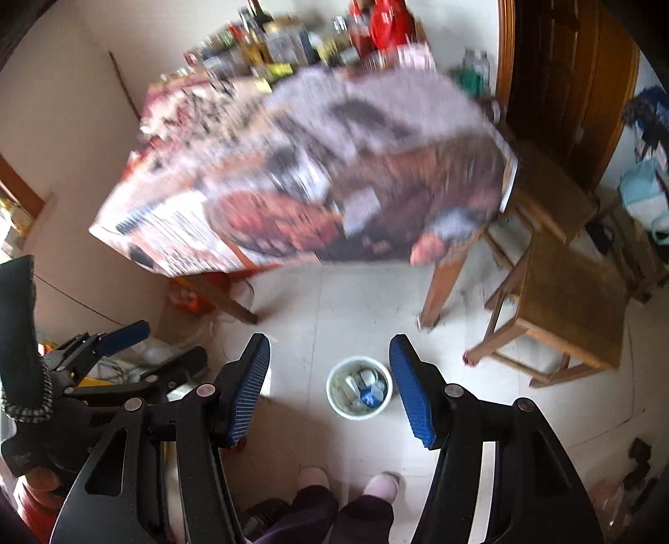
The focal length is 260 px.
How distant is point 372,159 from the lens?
247 mm

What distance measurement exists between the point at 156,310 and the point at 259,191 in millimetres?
1026

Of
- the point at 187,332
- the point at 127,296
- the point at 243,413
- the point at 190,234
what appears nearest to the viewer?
the point at 243,413

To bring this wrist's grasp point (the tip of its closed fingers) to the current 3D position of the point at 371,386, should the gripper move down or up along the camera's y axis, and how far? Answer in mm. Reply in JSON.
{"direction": "down", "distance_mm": 292}

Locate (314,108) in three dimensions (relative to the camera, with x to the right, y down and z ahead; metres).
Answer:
(-0.019, -0.260, 0.338)

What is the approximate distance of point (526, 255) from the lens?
475 mm

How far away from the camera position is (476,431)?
0.056 meters

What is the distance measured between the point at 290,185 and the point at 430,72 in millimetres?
398

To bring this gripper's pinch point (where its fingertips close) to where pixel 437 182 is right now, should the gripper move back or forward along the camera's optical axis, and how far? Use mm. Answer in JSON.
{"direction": "forward", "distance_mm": 117}

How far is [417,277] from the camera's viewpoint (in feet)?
3.079

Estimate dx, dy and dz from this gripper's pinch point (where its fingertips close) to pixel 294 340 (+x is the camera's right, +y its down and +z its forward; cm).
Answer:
(-12.1, 20.1, 80.8)

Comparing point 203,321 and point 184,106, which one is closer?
point 184,106

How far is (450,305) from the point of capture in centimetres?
85.8

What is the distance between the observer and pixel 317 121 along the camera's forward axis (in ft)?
1.027

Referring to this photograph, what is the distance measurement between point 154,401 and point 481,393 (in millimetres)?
912

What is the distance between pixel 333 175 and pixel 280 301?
81.7 centimetres

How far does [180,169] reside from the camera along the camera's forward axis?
357 mm

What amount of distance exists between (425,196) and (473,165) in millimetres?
69

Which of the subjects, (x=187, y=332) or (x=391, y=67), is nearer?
(x=391, y=67)

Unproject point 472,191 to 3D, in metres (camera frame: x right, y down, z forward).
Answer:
(0.164, -0.096, 0.247)

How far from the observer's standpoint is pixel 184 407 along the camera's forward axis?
0.217 ft

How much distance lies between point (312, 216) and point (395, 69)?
0.382 meters

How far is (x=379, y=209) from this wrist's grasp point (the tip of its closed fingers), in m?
0.216

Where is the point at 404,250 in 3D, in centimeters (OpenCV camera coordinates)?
(11.6, -3.9, 37.3)

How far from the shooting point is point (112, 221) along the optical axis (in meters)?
0.369

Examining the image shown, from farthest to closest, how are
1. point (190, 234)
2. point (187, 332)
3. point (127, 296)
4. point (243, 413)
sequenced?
point (187, 332), point (127, 296), point (190, 234), point (243, 413)

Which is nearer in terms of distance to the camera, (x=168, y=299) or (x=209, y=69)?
(x=209, y=69)
